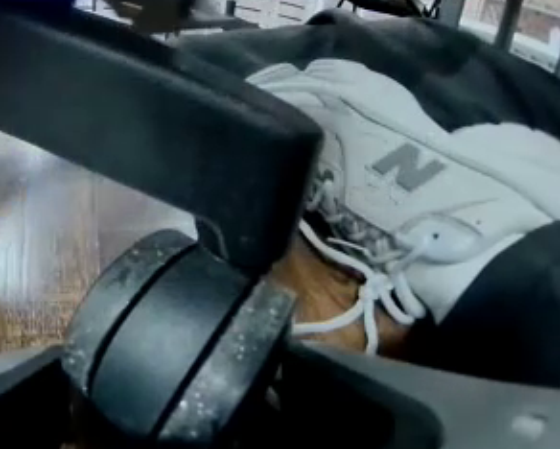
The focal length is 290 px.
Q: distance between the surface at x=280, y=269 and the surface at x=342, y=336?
49 mm
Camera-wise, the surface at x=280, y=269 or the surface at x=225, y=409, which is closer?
The surface at x=225, y=409
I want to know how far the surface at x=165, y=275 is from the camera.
67 mm
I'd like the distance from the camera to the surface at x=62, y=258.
119 mm
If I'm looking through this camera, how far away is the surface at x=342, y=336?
155 mm
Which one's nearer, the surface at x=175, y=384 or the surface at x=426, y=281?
The surface at x=175, y=384
